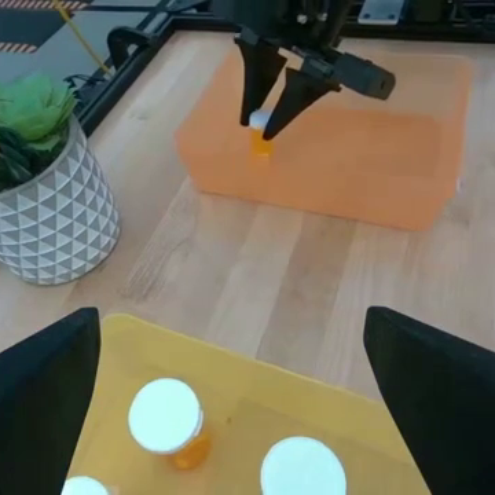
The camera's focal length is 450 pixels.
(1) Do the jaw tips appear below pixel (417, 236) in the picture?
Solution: yes
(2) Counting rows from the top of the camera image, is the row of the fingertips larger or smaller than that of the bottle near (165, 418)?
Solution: smaller
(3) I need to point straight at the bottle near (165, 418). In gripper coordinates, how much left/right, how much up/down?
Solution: left 2.8 centimetres and down 13.1 centimetres
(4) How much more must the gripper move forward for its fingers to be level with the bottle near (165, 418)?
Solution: 12.2 centimetres
